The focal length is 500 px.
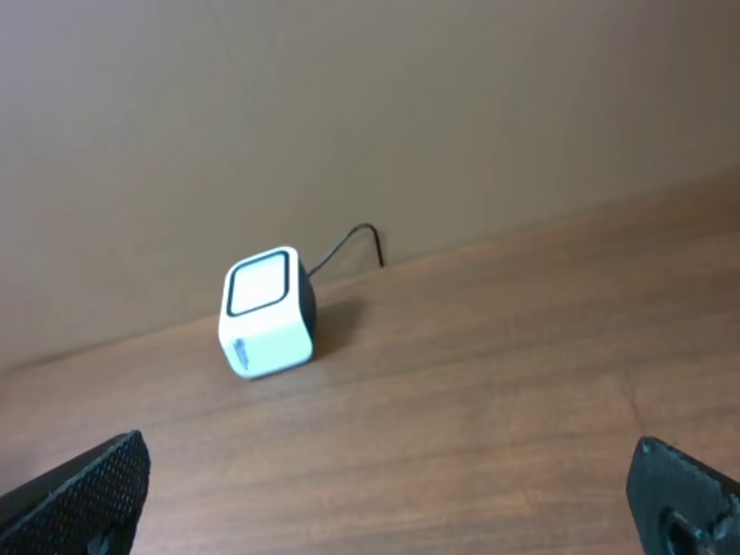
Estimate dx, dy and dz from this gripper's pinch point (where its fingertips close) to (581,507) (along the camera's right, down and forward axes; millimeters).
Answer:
(114, 92, 175)

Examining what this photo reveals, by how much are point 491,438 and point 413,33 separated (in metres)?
0.41

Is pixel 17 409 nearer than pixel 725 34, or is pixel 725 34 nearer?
pixel 725 34

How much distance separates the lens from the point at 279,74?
55.2 cm

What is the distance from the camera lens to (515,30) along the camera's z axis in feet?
1.65

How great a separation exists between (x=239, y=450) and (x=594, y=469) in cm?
28.0

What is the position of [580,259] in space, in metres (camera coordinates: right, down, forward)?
(0.212, -0.018, 0.494)

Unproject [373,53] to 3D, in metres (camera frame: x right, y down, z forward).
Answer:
(0.005, -0.238, 0.530)

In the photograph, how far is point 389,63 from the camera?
0.53m

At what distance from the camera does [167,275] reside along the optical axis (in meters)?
0.70

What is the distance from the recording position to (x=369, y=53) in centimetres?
53.0

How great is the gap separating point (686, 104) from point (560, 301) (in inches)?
10.88

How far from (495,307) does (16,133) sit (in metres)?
0.61

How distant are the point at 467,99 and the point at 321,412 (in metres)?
0.36

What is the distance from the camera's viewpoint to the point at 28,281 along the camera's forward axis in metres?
0.73

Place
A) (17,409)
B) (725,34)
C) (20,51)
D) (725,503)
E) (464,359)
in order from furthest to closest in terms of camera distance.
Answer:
1. (17,409)
2. (20,51)
3. (725,34)
4. (464,359)
5. (725,503)

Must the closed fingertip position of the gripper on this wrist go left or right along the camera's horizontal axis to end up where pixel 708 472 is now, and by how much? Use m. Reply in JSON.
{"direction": "right", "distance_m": 0.048}

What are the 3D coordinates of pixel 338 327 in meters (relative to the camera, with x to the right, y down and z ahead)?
(-0.034, 0.055, 0.551)

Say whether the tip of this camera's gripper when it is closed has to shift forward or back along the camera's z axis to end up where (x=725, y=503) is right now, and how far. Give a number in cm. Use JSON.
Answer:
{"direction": "back", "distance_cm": 2.8}

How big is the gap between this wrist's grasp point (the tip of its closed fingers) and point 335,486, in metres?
0.28

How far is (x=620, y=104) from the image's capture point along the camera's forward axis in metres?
0.53

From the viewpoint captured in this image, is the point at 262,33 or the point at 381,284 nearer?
the point at 262,33

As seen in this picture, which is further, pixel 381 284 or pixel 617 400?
pixel 381 284

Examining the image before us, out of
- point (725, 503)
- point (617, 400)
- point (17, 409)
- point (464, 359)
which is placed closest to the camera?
point (725, 503)

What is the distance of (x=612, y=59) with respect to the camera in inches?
19.88

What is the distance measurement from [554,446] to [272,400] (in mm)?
264

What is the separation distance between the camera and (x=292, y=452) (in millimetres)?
398
